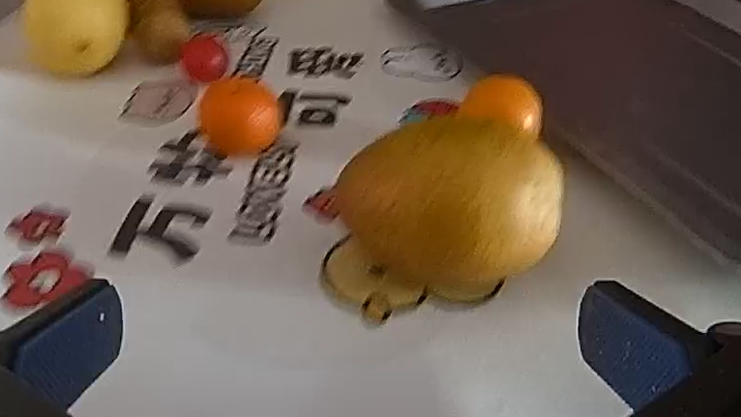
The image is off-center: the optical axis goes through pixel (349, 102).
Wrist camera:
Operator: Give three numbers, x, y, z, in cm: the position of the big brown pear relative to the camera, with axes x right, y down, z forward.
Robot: (3.0, 2.7, 19.5)
